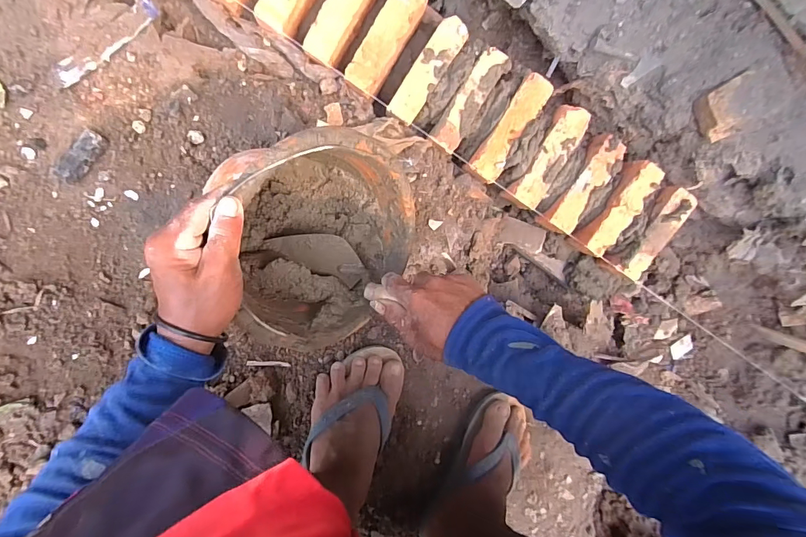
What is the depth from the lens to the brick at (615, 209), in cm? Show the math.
Edge pixels: (653, 162), (585, 253)
Physical size across the line of sight ≈ 18.3 cm
Size in pixels = √((653 − 585)² + (253 − 162)²) = 114 px
Focal length ≈ 410 px
Depth = focal length × physical size ÷ size in pixels = 410 × 18.3 ÷ 114 = 65.8 cm
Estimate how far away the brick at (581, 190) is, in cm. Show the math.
Edge pixels: (617, 137), (551, 230)
Physical size across the line of sight ≈ 18.4 cm
Size in pixels = √((617 − 551)² + (230 − 137)²) = 114 px
Depth = focal length × physical size ÷ size in pixels = 410 × 18.4 ÷ 114 = 66.2 cm
